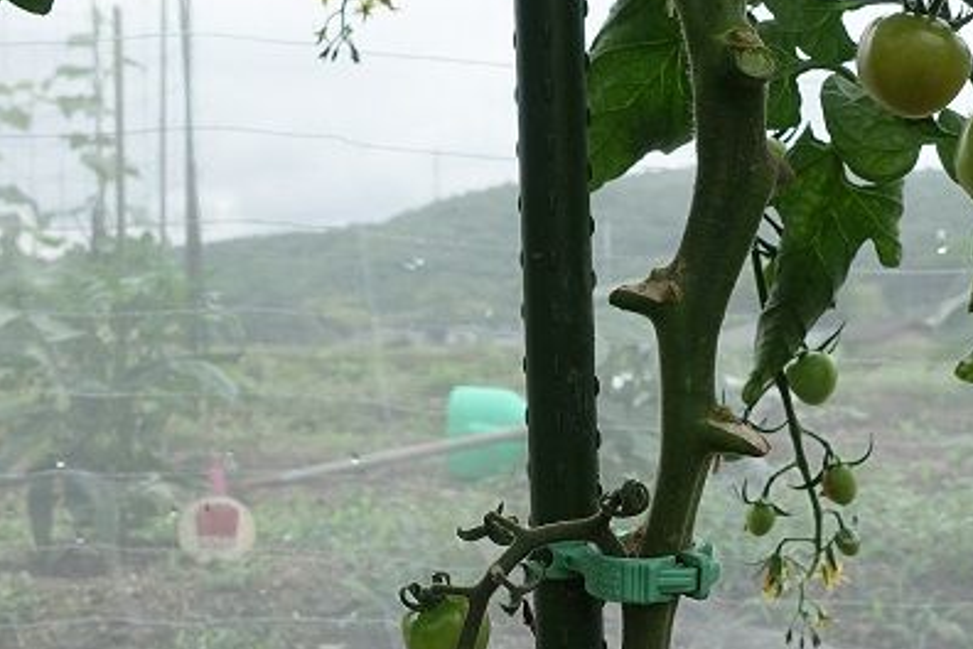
The green leaf at (x=819, y=249) — how wide is it in reality? Answer in cm. Answer in a sentence. In reality, the green leaf at (x=819, y=249) is 3.7 centimeters wide.
Could you estimate how far the green leaf at (x=819, y=249) is from the camera? Answer in cm. Answer in a sentence. Along the camera's viewing axis, the green leaf at (x=819, y=249) is 61.9 centimeters out.
